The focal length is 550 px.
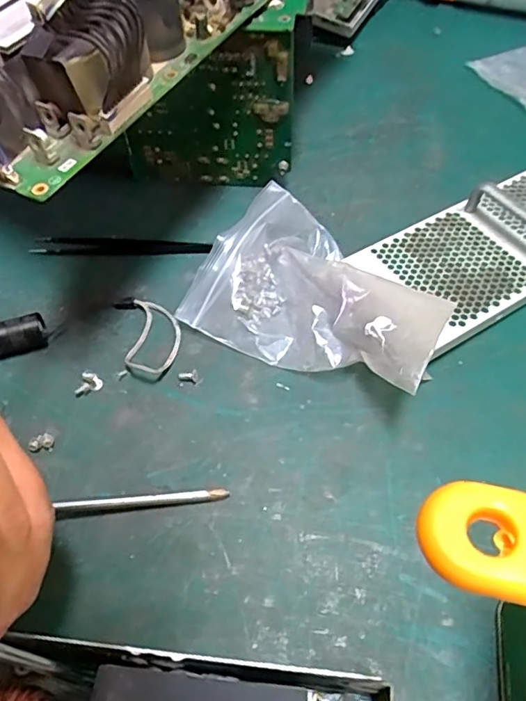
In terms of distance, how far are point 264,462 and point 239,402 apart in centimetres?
4.0

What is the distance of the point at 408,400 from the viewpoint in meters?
0.309

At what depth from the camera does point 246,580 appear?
257mm

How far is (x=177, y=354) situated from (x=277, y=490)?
4.02 inches

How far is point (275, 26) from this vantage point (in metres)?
0.317

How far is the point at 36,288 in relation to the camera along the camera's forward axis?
0.361 m

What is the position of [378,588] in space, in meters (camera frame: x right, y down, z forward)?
(0.053, 0.109, 0.254)

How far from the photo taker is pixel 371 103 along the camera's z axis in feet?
1.540

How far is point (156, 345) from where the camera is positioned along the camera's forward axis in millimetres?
335

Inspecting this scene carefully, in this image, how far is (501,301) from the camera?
0.325 m

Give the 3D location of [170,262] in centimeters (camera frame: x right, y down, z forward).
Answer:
(-6.3, -6.0, 37.6)

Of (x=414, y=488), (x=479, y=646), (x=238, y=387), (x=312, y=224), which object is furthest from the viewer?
(x=312, y=224)

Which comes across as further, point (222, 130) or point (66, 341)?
point (222, 130)

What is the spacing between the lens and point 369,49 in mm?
512

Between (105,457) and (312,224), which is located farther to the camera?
(312,224)

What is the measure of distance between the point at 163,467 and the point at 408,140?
32.2 cm

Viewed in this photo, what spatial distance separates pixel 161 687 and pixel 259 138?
0.326 meters

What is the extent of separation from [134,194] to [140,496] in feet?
0.806

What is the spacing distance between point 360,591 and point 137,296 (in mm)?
218

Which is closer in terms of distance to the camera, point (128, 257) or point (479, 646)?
point (479, 646)

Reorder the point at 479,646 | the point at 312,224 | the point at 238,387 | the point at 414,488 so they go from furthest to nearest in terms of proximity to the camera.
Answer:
1. the point at 312,224
2. the point at 238,387
3. the point at 414,488
4. the point at 479,646

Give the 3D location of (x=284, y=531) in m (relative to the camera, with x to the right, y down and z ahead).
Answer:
(0.010, 0.088, 0.269)

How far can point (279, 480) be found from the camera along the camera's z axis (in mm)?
283
